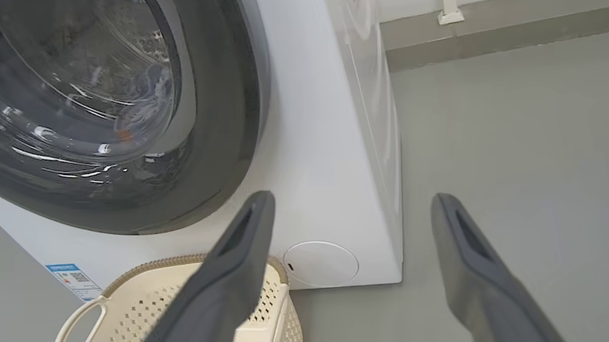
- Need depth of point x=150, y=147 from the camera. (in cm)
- Approximately 44.9 centimetres.
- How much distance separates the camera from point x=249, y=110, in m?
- Approximately 0.349 metres.
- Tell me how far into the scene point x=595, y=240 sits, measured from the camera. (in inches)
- Approximately 19.4 inches.
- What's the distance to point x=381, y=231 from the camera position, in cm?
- Approximately 47.5 centimetres.
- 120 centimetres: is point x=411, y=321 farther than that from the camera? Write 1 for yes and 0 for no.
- 0
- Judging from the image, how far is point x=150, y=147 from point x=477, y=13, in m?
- Approximately 0.951 metres.
